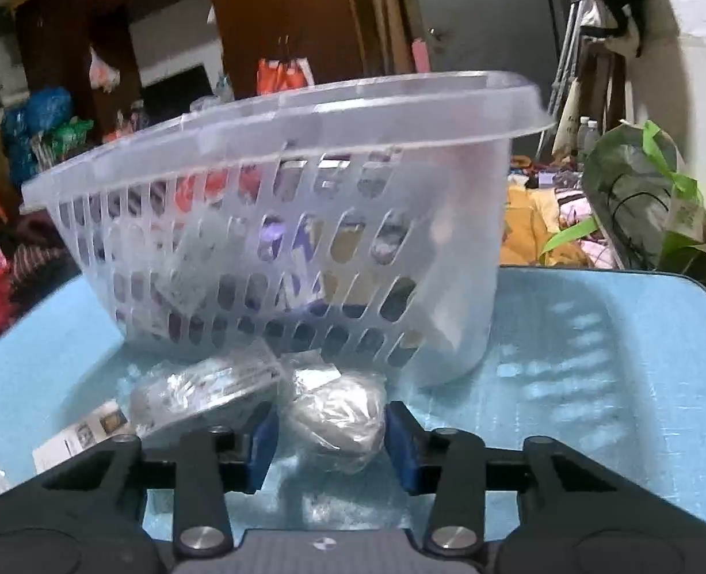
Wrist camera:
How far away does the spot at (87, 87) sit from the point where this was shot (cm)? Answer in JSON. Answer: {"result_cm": 246.5}
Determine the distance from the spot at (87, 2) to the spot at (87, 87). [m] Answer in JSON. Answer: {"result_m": 0.674}
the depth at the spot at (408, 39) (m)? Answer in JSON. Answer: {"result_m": 2.234}
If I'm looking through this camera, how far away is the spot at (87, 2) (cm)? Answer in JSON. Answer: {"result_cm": 208.9}
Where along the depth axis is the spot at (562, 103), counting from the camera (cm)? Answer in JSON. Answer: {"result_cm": 145.9}
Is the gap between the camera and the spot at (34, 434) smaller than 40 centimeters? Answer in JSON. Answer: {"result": true}
